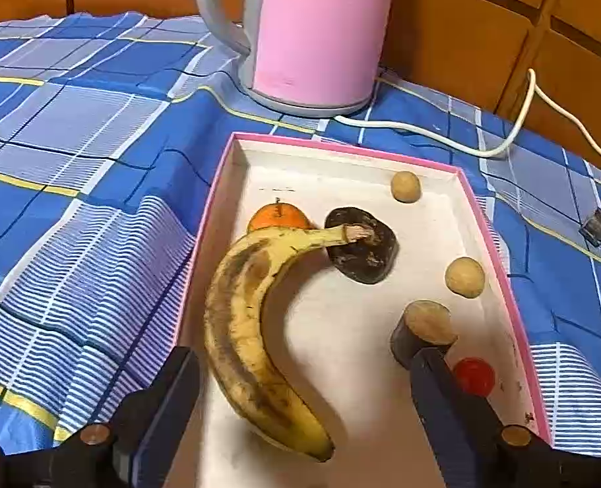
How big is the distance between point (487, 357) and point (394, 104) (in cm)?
30.5

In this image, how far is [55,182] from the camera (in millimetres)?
283

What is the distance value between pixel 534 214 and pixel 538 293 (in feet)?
0.436

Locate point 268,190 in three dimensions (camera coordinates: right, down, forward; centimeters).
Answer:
(-2.4, -4.0, 30.2)

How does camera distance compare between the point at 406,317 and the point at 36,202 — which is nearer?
the point at 406,317

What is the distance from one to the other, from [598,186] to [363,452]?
468 mm

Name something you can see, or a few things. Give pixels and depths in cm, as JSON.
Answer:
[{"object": "banana", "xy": [251, 334], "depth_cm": 18.6}, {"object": "tray", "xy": [491, 263], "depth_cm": 25.4}]

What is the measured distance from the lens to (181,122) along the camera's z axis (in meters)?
0.322

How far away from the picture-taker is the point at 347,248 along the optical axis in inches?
9.35

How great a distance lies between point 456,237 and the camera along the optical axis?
0.981ft

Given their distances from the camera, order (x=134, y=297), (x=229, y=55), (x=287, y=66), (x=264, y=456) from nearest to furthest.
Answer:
(x=264, y=456) < (x=134, y=297) < (x=287, y=66) < (x=229, y=55)

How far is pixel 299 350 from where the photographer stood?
216mm

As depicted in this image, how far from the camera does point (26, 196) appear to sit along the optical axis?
0.268 m

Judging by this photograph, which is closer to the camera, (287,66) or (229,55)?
(287,66)

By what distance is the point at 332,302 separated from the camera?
0.241 m

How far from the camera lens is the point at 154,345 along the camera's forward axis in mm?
198

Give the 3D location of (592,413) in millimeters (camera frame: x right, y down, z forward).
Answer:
(185, 108, 191)

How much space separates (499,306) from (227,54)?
15.50 inches
